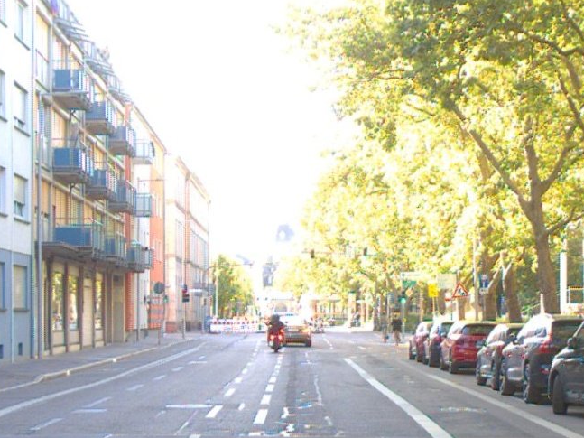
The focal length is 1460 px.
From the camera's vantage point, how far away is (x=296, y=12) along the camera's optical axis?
53287mm

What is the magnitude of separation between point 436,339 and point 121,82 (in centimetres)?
3478

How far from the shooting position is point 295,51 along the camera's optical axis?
2200 inches

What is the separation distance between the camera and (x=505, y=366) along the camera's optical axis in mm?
30459

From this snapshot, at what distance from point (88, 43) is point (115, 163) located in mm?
11134

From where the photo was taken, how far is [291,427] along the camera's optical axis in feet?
62.9

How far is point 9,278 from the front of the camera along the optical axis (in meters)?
45.4

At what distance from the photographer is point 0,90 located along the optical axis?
45205 millimetres

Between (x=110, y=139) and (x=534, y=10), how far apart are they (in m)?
42.4

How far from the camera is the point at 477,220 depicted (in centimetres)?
6274

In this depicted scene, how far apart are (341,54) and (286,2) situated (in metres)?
3.25

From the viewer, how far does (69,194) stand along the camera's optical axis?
58.2 m

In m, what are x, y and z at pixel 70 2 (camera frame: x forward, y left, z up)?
(58.54, 8.75, 8.13)

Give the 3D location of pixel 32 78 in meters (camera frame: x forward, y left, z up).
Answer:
(49.58, 8.72, 4.48)

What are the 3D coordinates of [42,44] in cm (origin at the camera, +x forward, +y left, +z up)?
(5275, 887, 589)

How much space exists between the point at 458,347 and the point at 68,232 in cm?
1853

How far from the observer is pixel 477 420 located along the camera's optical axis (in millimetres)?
20684
